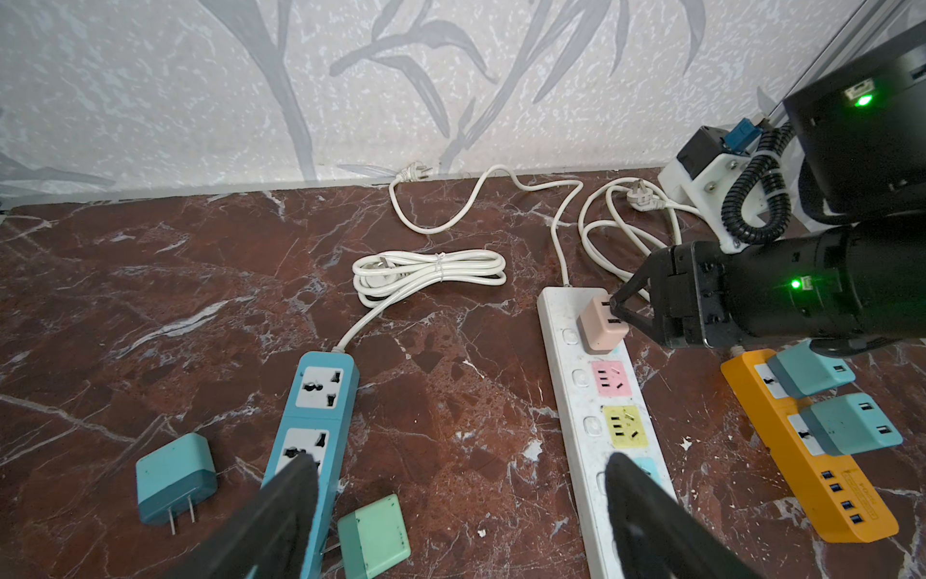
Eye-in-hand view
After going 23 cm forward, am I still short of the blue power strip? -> no
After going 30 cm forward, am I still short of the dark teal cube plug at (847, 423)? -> no
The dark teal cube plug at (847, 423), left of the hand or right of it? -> right
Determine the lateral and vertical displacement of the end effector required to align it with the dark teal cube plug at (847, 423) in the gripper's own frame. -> right by 34.1 cm, down by 13.9 cm
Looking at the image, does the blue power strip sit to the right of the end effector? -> no
